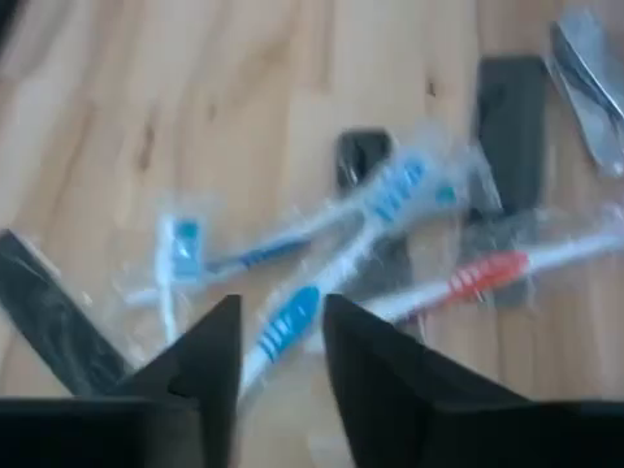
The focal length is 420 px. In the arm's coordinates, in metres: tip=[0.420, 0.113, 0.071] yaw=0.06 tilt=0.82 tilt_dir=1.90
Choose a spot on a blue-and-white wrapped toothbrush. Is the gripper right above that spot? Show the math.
Blue-and-white wrapped toothbrush: pixel (290, 316)
Spot straight below the gripper: (327, 358)
Offset right in the image ≈ -0.012 m
Offset up in the image ≈ 0.016 m
Image right, in the arm's axes = (cos(yaw), sin(yaw)) = (cos(0.06), sin(0.06)) = (0.998, 0.060)
Image up, in the arm's axes = (-sin(yaw), cos(yaw)) = (-0.060, 0.998)
Move = offset right * image right + offset up * image up = -0.012 * (0.998, 0.060) + 0.016 * (-0.060, 0.998) = (-0.013, 0.015) m
New position = tip + move = (0.420, 0.113) + (-0.013, 0.015) = (0.407, 0.128) m
Distance to move = sqrt((-0.013)^2 + 0.015^2) = 0.01985 m
Lined up (within 0.02 m)? 0.01985 < 0.02, so yes
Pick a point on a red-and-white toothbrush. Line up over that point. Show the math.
Red-and-white toothbrush: pixel (482, 273)
Spot straight below the gripper: (327, 358)
Offset right in the image ≈ 0.067 m
Offset up in the image ≈ 0.030 m
Image right, in the arm's axes = (cos(yaw), sin(yaw)) = (cos(0.06), sin(0.06)) = (0.998, 0.060)
Image up, in the arm's axes = (-sin(yaw), cos(yaw)) = (-0.060, 0.998)
Move = offset right * image right + offset up * image up = 0.067 * (0.998, 0.060) + 0.030 * (-0.060, 0.998) = (0.065, 0.034) m
New position = tip + move = (0.420, 0.113) + (0.065, 0.034) = (0.485, 0.147) m
Distance to move = sqrt(0.065^2 + 0.034^2) = 0.073 m
Lined up before the move (within 0.02 m)? 0.073 >= 0.02, so no
